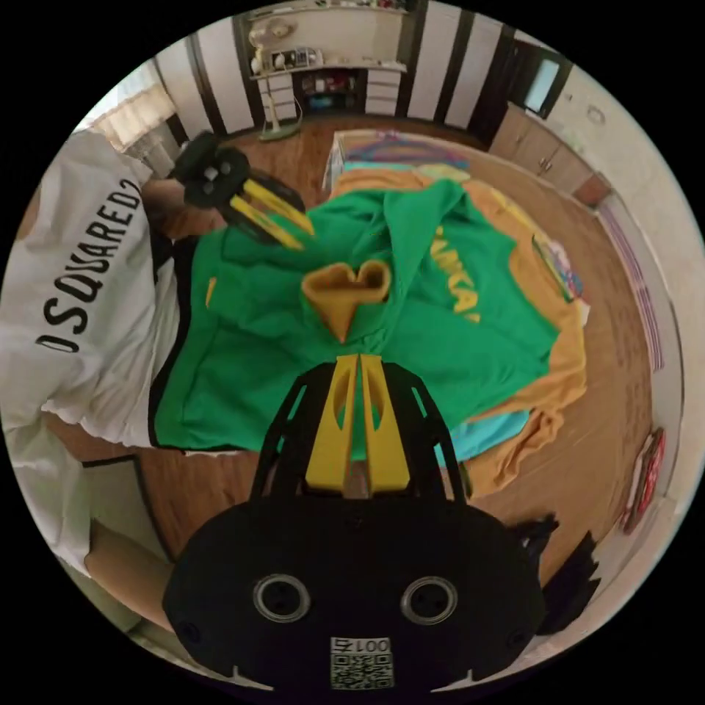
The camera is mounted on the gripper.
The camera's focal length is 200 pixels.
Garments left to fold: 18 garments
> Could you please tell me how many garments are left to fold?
18 garments
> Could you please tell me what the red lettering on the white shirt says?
The lettering is black, not red; it appears to read "DSQUARED2".
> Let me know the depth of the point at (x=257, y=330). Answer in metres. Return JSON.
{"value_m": 0.312}
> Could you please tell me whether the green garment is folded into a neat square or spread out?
Spread out
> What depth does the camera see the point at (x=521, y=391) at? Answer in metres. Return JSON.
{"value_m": 0.338}
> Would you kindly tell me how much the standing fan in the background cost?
I can't tell from the photo.
